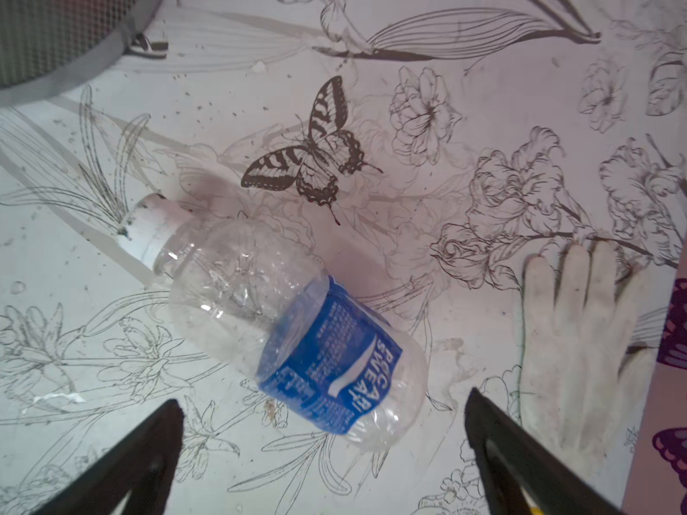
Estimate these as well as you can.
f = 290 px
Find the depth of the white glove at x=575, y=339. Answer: 25.5 cm
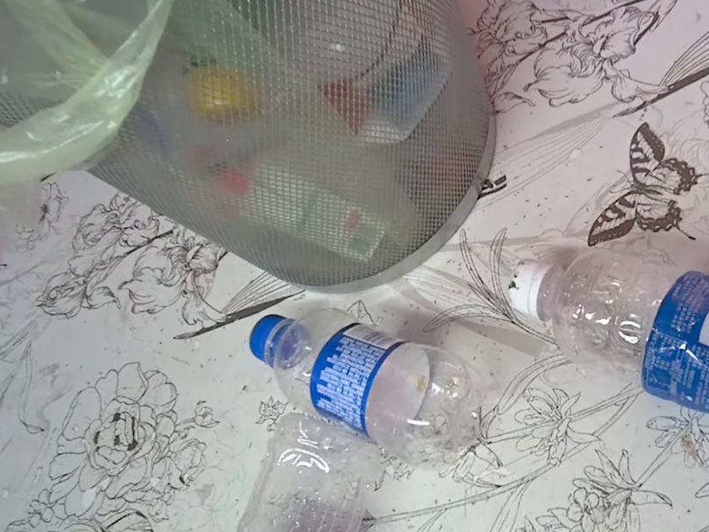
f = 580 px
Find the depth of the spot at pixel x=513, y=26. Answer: 45.9 cm
